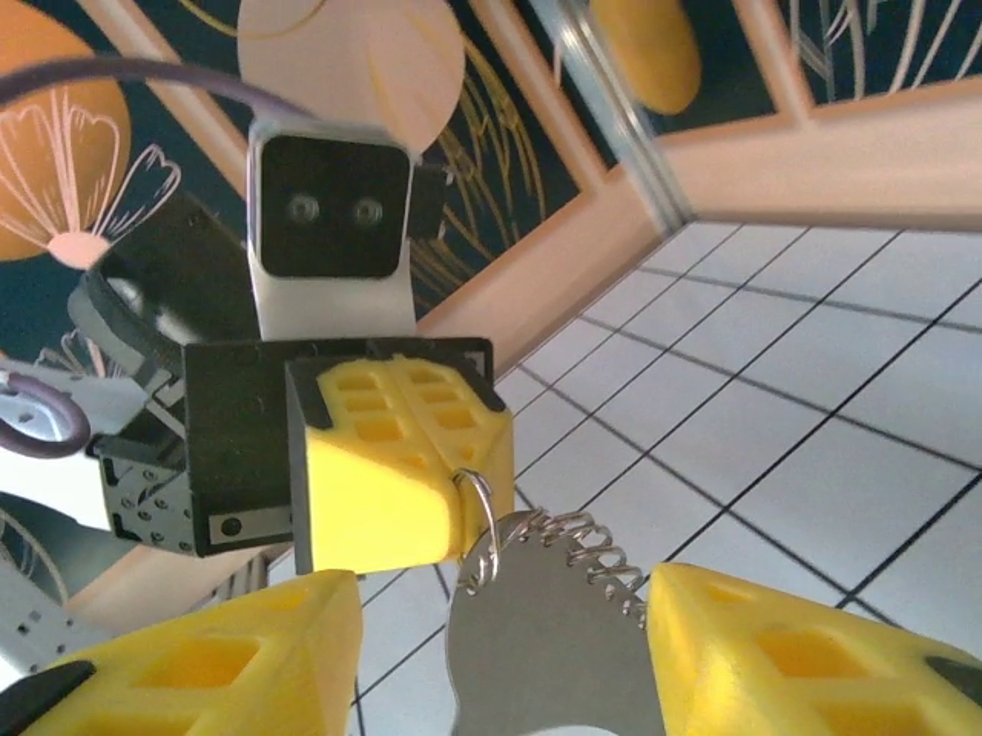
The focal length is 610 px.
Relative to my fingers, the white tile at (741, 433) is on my right.
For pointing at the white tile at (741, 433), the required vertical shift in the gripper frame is down.
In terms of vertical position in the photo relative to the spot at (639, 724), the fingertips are further up.
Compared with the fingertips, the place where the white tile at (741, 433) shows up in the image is higher.
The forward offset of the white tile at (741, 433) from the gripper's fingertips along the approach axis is 317 millimetres.
